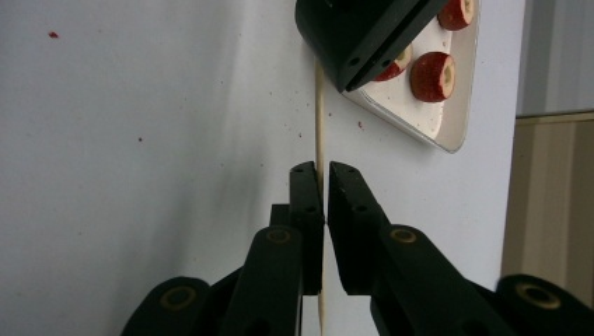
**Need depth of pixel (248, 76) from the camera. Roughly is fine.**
~0.12 m.

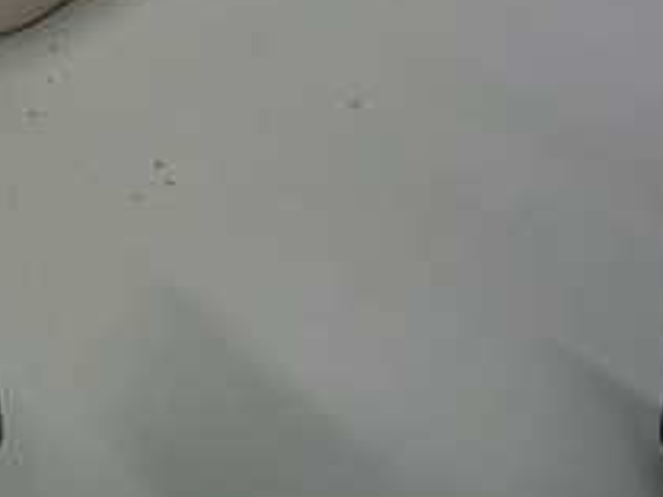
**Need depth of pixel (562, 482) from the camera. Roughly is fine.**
~0.11 m.

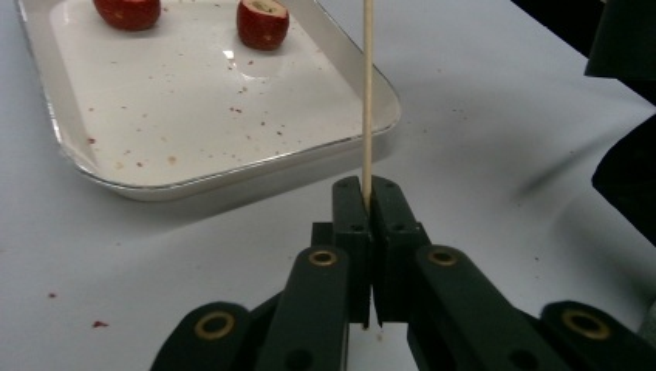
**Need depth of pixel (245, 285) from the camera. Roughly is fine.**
~0.12 m.

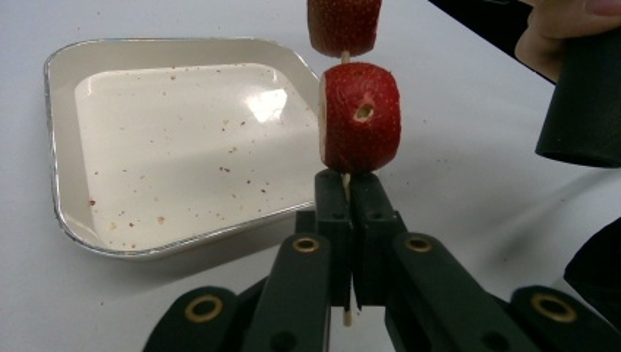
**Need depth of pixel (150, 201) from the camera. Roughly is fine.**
~0.14 m.

